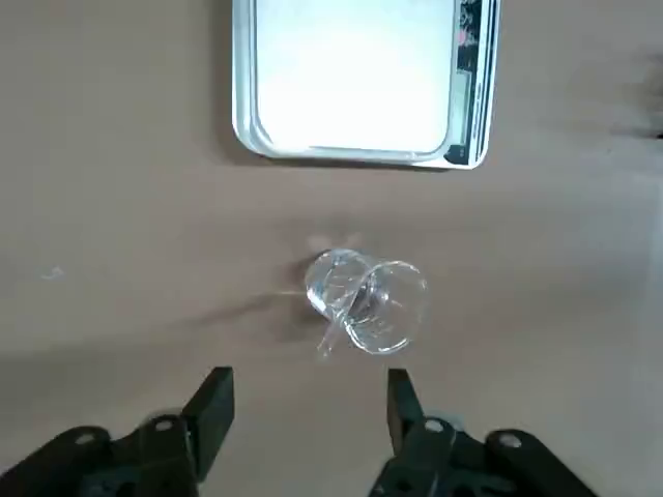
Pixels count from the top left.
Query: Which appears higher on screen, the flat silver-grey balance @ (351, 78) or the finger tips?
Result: In the image, the flat silver-grey balance @ (351, 78) appears higher than the finger tips.
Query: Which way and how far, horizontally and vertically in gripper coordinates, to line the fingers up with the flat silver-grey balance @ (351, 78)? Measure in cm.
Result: It's 1.8 centimeters right and 14.6 centimeters up in the gripper's frame.
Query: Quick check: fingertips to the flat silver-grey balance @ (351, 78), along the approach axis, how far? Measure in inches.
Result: Roughly 4.3 inches ahead of the tips.
